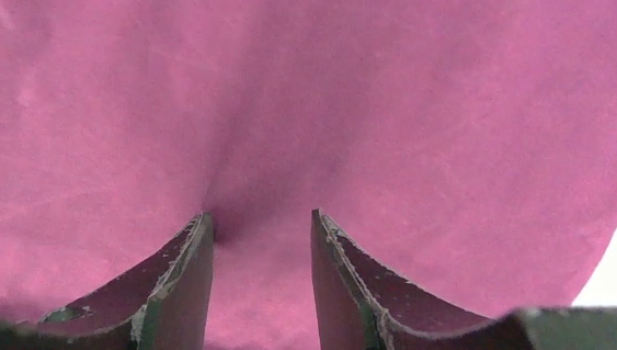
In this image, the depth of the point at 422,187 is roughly 178 mm.
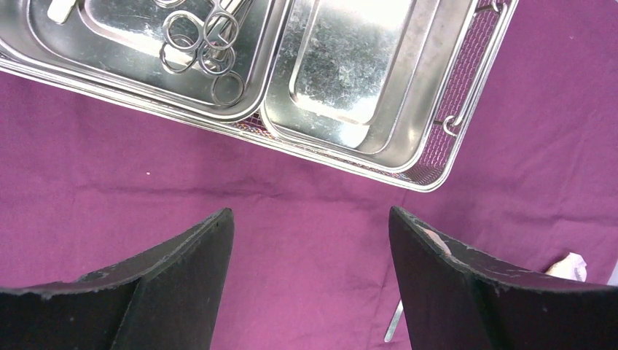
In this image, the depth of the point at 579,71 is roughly 425 mm.
